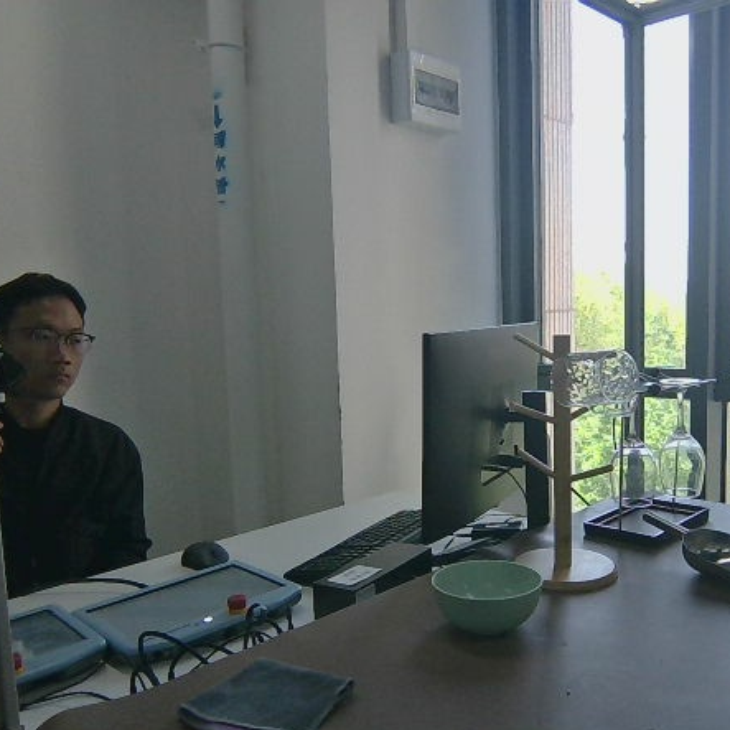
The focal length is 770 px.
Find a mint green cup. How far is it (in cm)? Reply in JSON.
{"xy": [486, 597], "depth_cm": 96.1}
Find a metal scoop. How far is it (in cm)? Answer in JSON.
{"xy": [717, 552], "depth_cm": 108.9}
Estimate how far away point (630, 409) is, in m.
1.063
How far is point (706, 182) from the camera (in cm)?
279.1
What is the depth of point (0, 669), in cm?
65.9
